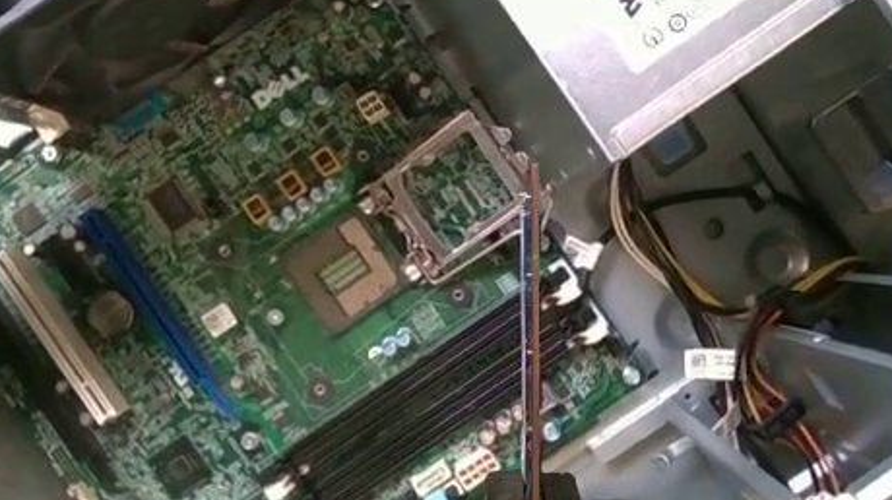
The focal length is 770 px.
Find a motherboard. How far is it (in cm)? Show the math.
Location: (237, 299)
Endpoints: (49, 461), (522, 168)
Size in the image = √((522 - 49)² + (461 - 168)²) = 556 px
True size ≈ 24.9 cm
Depth = focal length · true size / size in the image = 770 · 24.9 / 556 = 34.5 cm
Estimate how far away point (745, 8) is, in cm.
20.0
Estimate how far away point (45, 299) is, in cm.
33.2
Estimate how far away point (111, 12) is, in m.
0.226
